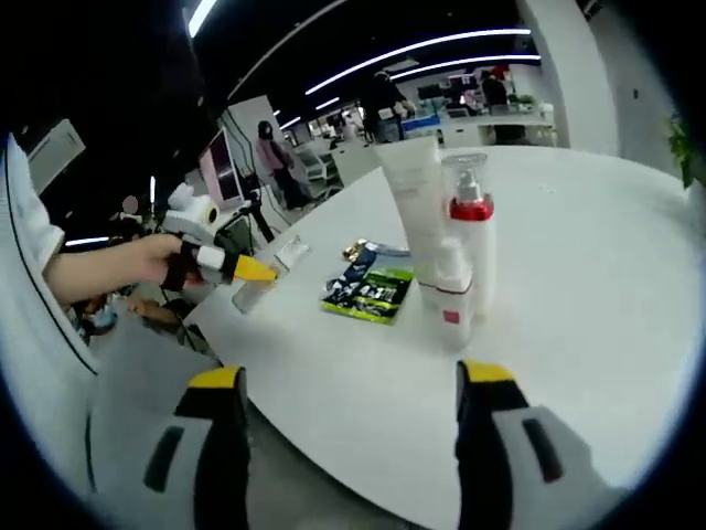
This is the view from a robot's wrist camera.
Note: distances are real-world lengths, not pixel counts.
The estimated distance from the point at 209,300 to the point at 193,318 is 6 cm.
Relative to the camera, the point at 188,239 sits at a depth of 23 cm.
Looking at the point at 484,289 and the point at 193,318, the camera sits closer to the point at 484,289.
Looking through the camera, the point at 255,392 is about 24 cm away.
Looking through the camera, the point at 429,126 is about 229 cm away.
